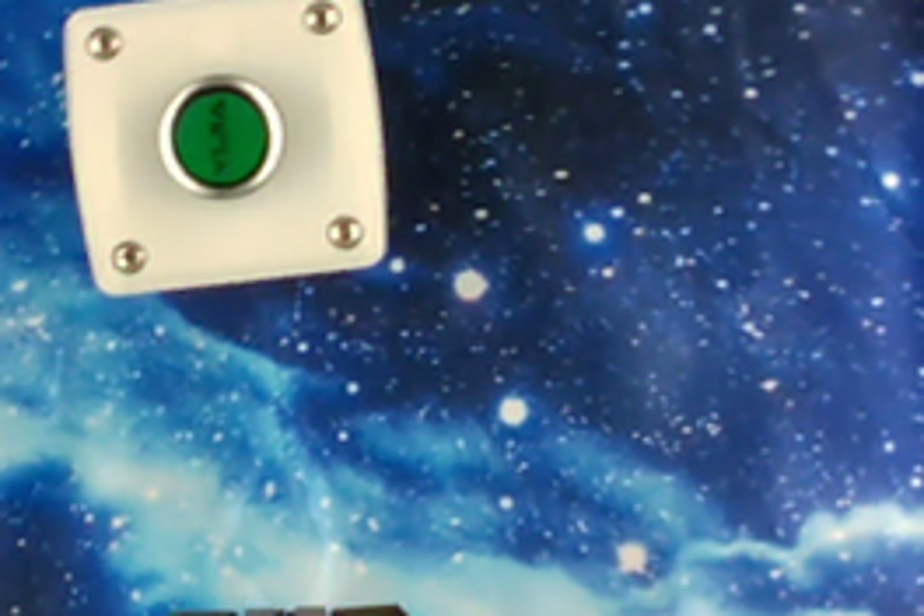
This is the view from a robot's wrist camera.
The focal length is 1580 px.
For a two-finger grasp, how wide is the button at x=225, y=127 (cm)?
approx. 2.6 cm
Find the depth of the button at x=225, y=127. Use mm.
approx. 365 mm
